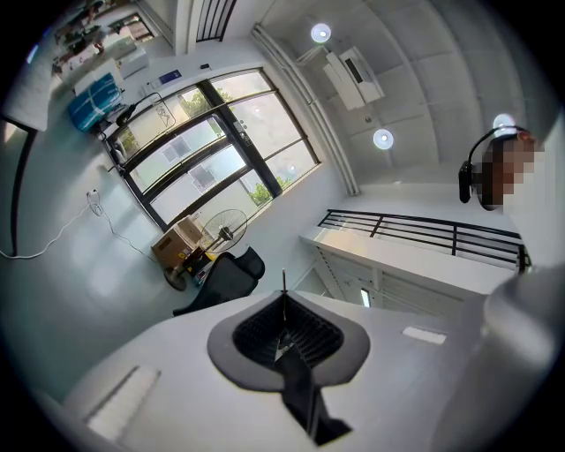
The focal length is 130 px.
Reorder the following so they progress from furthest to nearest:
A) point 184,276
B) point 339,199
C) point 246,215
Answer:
point 339,199, point 246,215, point 184,276

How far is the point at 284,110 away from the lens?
309.2 cm

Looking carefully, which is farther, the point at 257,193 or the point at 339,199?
the point at 339,199

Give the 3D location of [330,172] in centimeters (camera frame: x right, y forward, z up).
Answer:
(150.0, 381.0, 162.8)

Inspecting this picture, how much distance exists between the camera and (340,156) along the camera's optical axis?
11.272 feet

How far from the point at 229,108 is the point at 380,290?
211.61 inches

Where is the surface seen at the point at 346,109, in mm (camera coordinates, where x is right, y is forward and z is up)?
(1911, 2974, 3421)

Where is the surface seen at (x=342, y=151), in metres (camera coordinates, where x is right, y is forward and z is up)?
(1.707, 3.257, 2.071)

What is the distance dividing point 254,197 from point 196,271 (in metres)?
2.00

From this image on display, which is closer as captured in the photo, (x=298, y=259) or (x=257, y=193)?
(x=257, y=193)

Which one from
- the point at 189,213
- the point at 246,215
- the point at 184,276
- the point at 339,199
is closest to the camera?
the point at 184,276

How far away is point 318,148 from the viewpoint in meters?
3.55

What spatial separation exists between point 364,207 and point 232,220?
3.18 m

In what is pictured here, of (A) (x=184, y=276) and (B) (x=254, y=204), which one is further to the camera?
(B) (x=254, y=204)

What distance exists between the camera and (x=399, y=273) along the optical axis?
4.967 ft

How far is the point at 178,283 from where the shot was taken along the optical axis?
149.9 cm

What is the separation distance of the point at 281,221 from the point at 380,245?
2.14 metres

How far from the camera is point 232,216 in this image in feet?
7.39

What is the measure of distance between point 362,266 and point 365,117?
395.5 cm

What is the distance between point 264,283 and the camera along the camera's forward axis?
3.14 metres

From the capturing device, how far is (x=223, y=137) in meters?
2.52

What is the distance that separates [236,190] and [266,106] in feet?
8.02

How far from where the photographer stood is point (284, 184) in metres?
3.41
